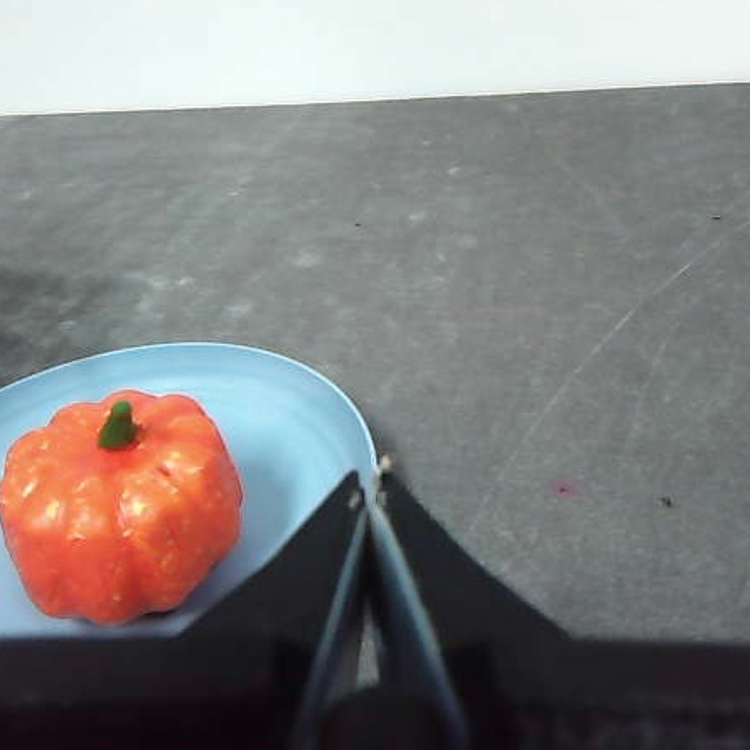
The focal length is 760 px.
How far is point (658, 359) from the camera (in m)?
0.350
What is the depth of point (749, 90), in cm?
65.2
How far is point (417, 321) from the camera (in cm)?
40.0
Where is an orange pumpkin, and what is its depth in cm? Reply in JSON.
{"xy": [117, 496], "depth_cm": 23.2}
